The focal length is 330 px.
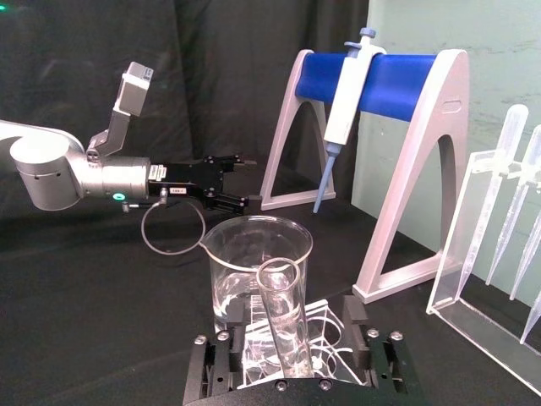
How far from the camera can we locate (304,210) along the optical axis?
0.627m

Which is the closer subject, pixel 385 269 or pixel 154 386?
pixel 154 386

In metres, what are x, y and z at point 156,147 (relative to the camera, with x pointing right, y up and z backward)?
(-0.283, 0.140, -0.833)

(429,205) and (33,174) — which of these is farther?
(429,205)

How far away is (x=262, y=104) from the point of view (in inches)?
35.62

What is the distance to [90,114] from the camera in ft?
2.434

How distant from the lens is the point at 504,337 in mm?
344

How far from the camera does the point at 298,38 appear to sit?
2.797 feet

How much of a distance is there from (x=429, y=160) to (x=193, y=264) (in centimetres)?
64.1

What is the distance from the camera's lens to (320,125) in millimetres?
600

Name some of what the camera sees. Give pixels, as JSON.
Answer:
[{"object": "tube", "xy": [279, 292]}]

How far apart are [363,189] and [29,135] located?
0.860 meters

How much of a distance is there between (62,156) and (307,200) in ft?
1.378

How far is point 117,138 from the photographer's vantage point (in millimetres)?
380

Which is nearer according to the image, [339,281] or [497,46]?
[339,281]

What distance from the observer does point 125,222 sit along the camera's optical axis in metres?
0.563

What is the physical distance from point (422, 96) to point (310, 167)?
0.702 metres

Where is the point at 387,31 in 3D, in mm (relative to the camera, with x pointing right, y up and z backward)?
(299, 437, -839)
